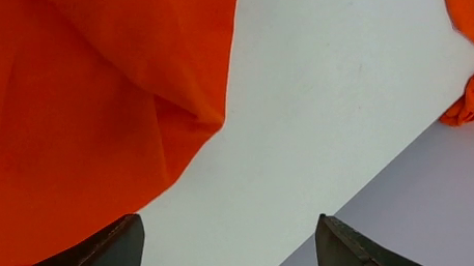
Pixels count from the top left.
Which direction and how far sideways to align the fingertips with the orange cloth seen at (65, 41)? -> 76 mm to the left, approximately.
how far is the orange cloth seen at (65, 41) in front of gripper along the direction its pointing -> About 85 mm along the axis.
